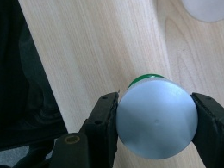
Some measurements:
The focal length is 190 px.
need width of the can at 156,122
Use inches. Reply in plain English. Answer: roughly 1.5 inches
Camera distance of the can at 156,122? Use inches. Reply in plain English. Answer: Estimated at 3.3 inches.
